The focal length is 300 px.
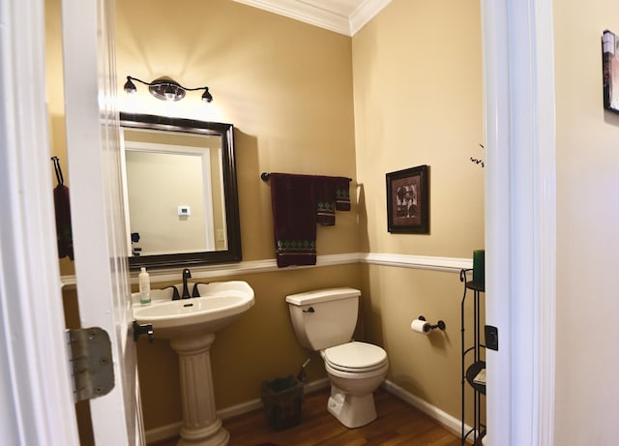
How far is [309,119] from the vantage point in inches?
90.4

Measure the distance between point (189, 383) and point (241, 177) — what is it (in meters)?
1.30

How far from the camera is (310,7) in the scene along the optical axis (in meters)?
2.22

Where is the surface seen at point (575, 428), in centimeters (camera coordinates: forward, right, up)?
(83, 75, -58)

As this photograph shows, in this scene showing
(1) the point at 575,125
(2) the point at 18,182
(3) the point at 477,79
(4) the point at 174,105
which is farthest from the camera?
(4) the point at 174,105

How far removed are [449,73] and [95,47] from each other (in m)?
1.81

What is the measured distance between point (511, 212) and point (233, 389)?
1973mm

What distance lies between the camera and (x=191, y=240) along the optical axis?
75.2 inches

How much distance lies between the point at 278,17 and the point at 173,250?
1.81 metres

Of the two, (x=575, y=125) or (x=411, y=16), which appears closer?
(x=575, y=125)

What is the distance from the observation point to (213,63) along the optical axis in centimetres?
196

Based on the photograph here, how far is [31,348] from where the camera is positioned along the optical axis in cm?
33

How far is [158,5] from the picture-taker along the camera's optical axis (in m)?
1.79

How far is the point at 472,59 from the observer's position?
1.58 m

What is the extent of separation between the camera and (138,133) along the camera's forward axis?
69.9 inches

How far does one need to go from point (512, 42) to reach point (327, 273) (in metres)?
1.88

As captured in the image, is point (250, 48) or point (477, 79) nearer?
point (477, 79)

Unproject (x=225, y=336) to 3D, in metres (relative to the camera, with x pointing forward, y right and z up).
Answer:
(1.97, -0.56, -0.75)

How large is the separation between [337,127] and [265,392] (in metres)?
2.01

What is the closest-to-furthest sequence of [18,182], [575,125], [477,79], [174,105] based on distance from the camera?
[18,182] → [575,125] → [477,79] → [174,105]

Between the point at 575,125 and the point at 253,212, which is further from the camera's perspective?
the point at 253,212

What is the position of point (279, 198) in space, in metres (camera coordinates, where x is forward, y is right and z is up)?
(2.11, -0.22, 0.17)

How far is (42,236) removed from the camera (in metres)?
0.35
